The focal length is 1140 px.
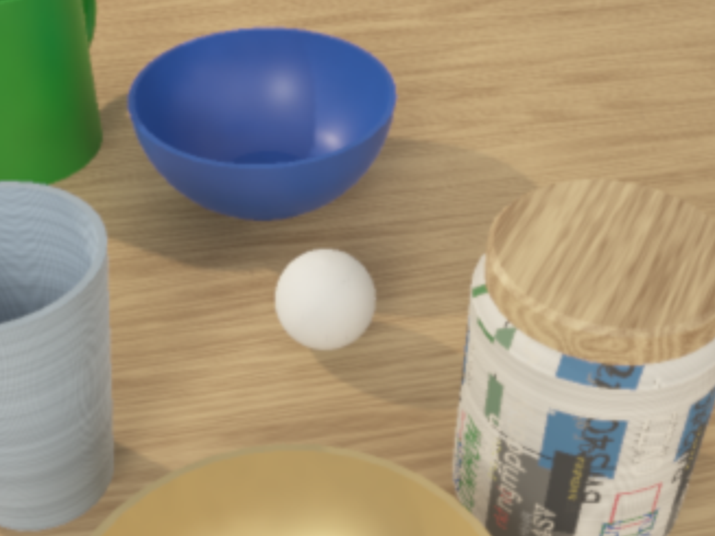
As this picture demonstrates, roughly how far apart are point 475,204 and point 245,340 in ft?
0.49

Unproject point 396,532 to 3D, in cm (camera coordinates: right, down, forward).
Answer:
(1.3, 8.8, 37.7)

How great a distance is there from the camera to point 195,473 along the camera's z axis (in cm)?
36.8

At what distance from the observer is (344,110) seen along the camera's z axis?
600 mm

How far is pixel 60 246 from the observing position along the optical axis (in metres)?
0.41

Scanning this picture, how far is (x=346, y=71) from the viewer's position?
1.956 ft

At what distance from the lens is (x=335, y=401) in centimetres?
47.0

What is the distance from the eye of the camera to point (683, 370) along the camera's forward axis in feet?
1.14

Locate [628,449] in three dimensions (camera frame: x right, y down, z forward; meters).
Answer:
(0.085, 0.057, 0.360)

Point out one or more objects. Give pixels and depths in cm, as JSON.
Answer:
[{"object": "bowl", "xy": [263, 119], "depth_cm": 61.3}, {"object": "mug", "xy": [1, 55], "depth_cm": 53.4}, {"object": "jar", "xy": [591, 370], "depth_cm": 34.4}]

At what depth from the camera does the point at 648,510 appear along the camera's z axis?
386 mm

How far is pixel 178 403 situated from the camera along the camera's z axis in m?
0.47
